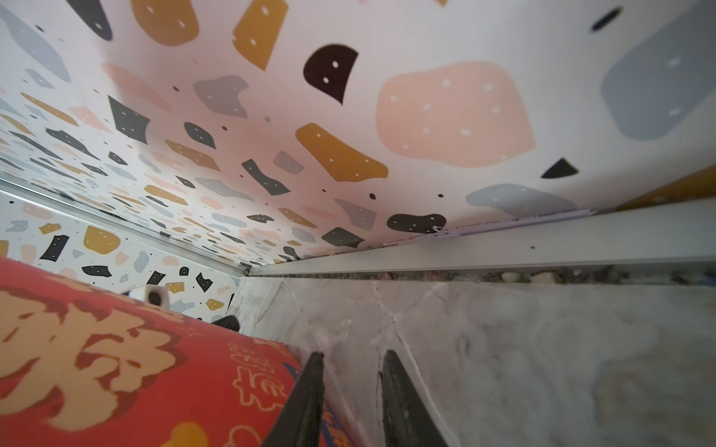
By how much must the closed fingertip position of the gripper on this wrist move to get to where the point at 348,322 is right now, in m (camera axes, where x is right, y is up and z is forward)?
(-0.004, -0.023, 0.102)

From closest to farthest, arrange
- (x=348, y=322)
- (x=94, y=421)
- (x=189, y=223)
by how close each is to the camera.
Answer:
(x=94, y=421) < (x=348, y=322) < (x=189, y=223)

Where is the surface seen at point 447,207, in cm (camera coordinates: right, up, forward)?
(5.7, 0.8, 15.0)

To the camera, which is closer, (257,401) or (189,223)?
(257,401)

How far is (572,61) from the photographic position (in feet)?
0.23

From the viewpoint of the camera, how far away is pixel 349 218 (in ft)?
0.69

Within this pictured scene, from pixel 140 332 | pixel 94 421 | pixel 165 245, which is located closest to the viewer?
pixel 94 421

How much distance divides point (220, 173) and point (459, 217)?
19.1 centimetres

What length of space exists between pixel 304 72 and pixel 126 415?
142 mm

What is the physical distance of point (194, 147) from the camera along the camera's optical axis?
7.41 inches

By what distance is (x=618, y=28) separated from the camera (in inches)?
2.39

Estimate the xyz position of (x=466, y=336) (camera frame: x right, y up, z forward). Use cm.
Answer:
(5.3, -5.0, 11.7)

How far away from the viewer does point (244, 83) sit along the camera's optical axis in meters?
0.12

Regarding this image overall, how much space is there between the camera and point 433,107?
0.315ft

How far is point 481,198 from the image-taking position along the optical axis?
0.13m

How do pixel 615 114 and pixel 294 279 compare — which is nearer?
pixel 615 114

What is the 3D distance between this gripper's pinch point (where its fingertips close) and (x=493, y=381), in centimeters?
5.7

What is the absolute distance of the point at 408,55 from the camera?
0.08 m

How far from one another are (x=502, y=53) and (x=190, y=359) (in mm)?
187

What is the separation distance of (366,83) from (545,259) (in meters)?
0.11

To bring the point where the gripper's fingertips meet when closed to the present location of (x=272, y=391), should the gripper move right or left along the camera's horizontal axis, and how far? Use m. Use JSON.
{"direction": "left", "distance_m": 0.049}

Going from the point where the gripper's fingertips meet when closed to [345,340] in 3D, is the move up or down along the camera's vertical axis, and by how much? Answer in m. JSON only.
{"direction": "down", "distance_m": 0.034}

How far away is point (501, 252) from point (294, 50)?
131 millimetres

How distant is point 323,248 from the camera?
0.31 m

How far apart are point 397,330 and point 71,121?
0.31 meters

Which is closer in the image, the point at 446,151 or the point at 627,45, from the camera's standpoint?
the point at 627,45

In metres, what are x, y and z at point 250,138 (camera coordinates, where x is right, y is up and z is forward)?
(-0.063, 0.048, 0.155)
